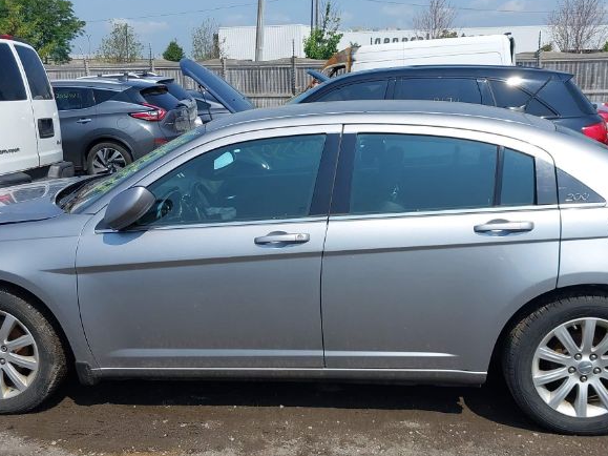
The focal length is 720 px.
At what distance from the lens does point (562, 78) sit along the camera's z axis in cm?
761

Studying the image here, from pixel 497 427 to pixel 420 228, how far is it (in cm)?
118

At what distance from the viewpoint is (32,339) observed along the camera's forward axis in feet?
12.6

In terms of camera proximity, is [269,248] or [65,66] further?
[65,66]

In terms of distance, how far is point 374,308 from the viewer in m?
3.59

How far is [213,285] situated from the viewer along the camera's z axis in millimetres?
3656

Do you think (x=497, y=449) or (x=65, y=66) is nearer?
(x=497, y=449)

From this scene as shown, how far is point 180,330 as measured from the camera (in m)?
3.75

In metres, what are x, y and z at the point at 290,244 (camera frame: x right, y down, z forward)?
(-0.07, 0.08, 3.58)

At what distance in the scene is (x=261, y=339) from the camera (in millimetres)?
3714

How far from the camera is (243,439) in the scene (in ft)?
12.2

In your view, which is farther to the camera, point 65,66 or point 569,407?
point 65,66

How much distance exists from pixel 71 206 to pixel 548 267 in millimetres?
2580

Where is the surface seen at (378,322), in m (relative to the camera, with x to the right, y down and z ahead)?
(0.38, 0.47, 3.61)

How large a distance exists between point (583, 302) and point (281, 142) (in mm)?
1723

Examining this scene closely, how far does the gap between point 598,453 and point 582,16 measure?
4331 cm

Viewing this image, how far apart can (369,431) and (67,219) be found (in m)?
1.97

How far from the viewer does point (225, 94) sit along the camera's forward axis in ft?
21.4

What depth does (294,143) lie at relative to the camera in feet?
12.6

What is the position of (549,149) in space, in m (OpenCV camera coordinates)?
(1.23, -0.39, 3.62)

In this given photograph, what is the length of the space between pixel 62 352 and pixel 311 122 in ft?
6.04
